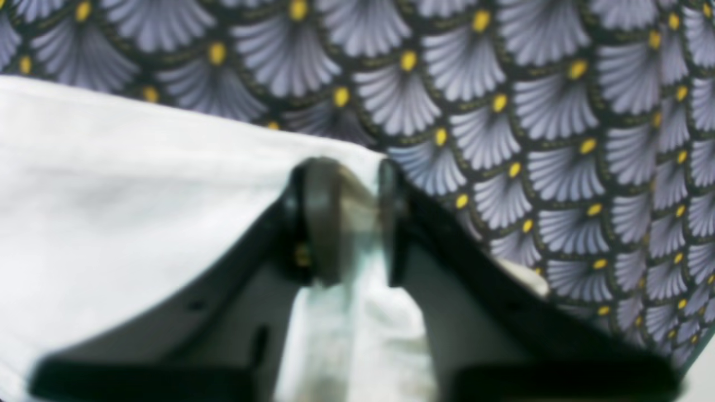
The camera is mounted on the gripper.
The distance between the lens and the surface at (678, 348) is 0.182 metres.
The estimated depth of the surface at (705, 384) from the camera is 0.208 metres.
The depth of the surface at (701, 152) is 0.124 metres.
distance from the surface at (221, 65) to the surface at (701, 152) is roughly 0.188 metres
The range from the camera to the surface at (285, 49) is 0.092 metres.
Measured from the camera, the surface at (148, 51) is 0.088 metres away.
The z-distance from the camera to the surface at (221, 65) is 0.092 metres.
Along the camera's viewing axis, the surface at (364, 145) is 0.106 metres out.
